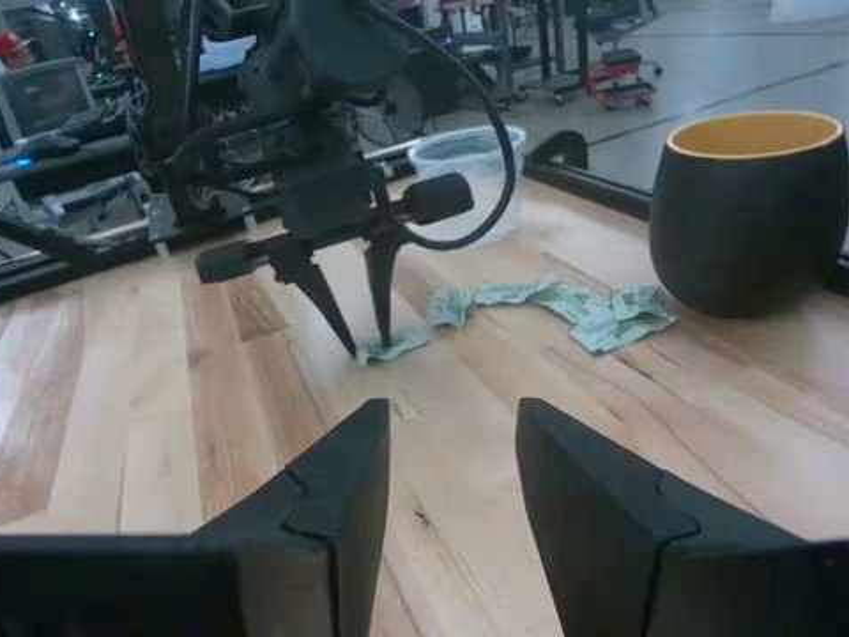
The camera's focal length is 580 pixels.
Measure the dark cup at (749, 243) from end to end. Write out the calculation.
Physical size ≈ 12.6 cm
Edges: (749, 114), (749, 315)
Apparent size = 315 − 114 = 201 px
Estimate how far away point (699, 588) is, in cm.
5.3
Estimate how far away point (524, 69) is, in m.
4.201
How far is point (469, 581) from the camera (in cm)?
23.9
